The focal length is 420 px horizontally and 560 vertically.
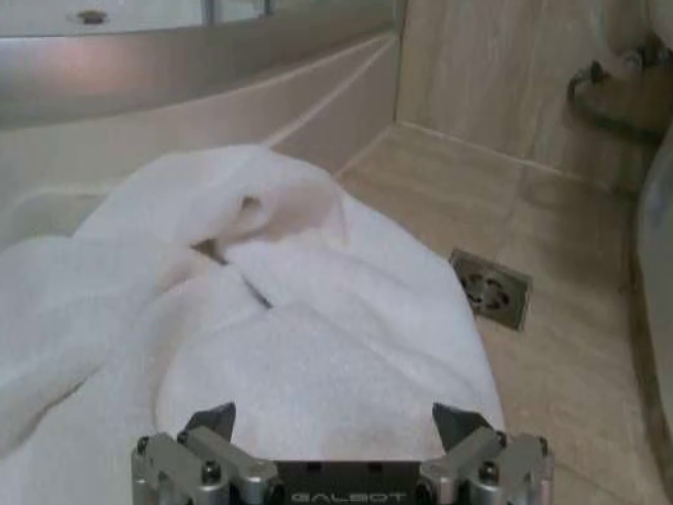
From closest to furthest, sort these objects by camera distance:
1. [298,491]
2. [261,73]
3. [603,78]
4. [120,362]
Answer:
[298,491] → [120,362] → [261,73] → [603,78]

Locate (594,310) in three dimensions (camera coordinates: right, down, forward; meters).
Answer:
(0.327, 0.056, 0.538)

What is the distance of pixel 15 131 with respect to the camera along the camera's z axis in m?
0.37

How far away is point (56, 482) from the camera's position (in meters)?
0.23

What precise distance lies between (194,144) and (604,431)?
0.48 m

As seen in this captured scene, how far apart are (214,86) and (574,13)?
2.025 feet

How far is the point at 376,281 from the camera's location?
341 millimetres

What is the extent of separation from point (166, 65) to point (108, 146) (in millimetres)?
86

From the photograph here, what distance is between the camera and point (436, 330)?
0.33m

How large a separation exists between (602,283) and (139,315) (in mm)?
576

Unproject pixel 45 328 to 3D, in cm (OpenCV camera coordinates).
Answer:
(-22.7, 4.4, 30.8)

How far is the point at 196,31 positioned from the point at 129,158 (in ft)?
0.41

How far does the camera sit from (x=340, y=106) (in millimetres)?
695

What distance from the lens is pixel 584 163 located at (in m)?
0.79

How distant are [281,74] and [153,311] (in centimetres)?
32.4

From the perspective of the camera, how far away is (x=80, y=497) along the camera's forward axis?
0.22 m

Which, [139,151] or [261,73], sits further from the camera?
[261,73]

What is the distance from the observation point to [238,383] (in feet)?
0.88

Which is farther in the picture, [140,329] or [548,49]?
[548,49]

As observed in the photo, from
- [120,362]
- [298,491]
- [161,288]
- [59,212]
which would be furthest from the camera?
[59,212]

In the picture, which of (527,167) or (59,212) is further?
(527,167)

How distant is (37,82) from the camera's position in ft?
1.21

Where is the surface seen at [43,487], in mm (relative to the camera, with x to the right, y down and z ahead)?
(-168, 101, 223)
